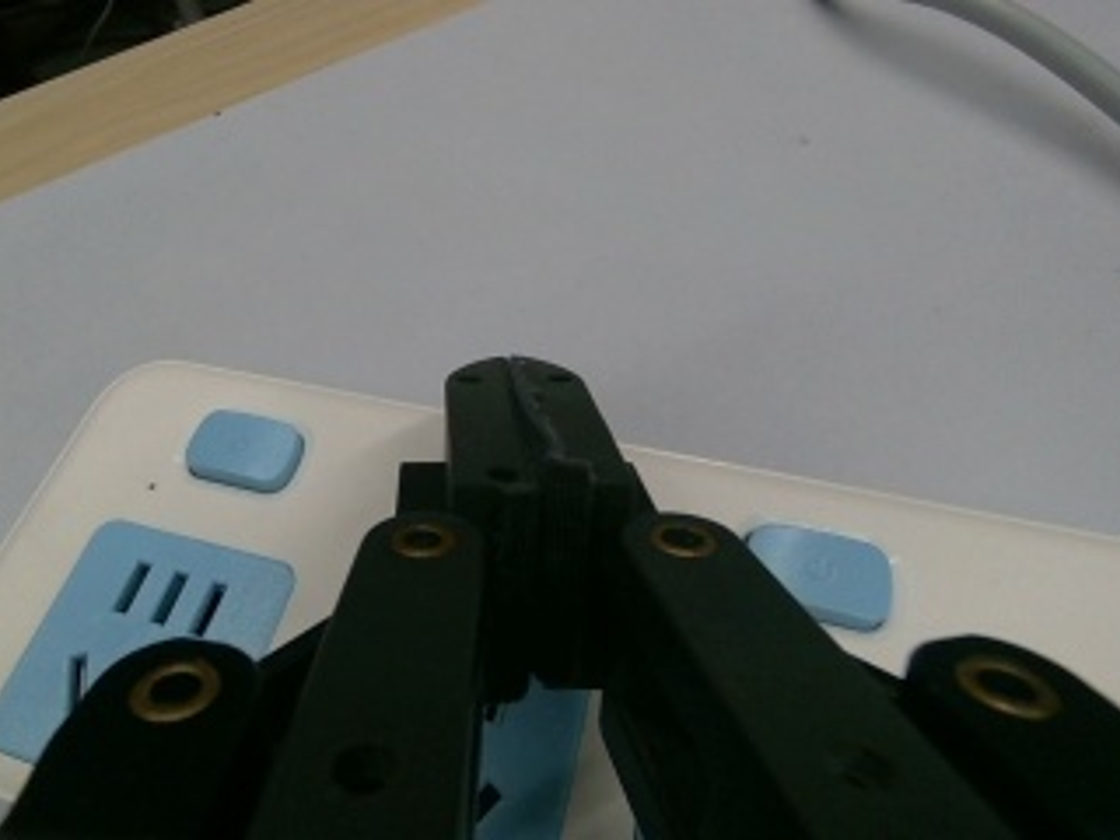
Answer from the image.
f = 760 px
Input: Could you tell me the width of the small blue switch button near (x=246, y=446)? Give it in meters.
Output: 0.012 meters.
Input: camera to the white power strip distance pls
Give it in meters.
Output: 0.094 meters.
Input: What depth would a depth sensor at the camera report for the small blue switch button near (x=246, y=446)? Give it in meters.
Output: 0.119 meters.
